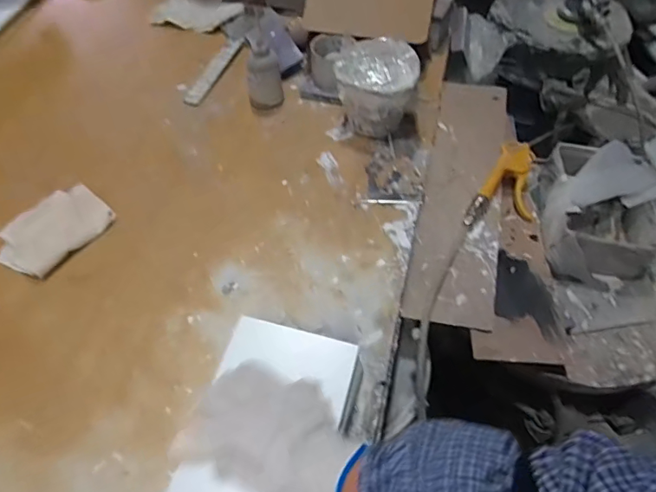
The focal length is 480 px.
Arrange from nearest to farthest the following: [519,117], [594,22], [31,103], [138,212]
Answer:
[138,212], [31,103], [594,22], [519,117]

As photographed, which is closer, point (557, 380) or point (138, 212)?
point (557, 380)

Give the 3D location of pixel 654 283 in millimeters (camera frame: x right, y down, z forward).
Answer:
(479, 56, 725)

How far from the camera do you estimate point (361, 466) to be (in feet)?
1.355

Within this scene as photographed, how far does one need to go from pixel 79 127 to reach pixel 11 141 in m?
0.107

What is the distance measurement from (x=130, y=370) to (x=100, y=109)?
487mm

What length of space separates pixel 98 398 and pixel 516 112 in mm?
1113

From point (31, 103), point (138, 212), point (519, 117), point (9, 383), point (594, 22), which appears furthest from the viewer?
point (519, 117)

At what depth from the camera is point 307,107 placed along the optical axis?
0.888 m

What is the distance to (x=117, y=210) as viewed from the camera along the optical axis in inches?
29.02

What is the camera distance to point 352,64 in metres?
0.810

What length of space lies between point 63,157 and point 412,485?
0.723 m

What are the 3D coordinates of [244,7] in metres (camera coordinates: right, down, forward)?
(-0.179, -0.513, 1.042)

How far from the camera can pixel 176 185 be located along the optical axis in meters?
0.775

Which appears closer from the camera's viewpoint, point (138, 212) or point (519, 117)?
point (138, 212)

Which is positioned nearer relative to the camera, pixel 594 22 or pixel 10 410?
pixel 10 410

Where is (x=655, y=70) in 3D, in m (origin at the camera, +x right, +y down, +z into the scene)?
(1.205, -0.646, 1.830)

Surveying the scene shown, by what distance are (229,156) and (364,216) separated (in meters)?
0.262

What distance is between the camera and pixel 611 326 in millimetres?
686

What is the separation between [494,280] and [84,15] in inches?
40.01

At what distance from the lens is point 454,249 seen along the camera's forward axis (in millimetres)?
705

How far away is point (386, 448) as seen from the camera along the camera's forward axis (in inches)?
16.29

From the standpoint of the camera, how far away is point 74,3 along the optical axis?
3.552ft
